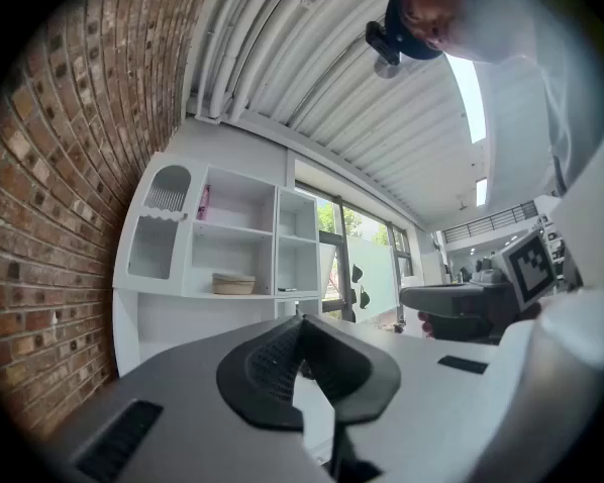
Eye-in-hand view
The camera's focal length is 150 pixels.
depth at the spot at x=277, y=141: 141.2 centimetres.
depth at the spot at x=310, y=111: 126.2 centimetres.
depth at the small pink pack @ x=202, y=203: 70.0 centimetres.
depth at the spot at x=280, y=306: 103.4 centimetres.
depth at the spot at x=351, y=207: 246.9 centimetres.
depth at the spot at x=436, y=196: 266.3 centimetres.
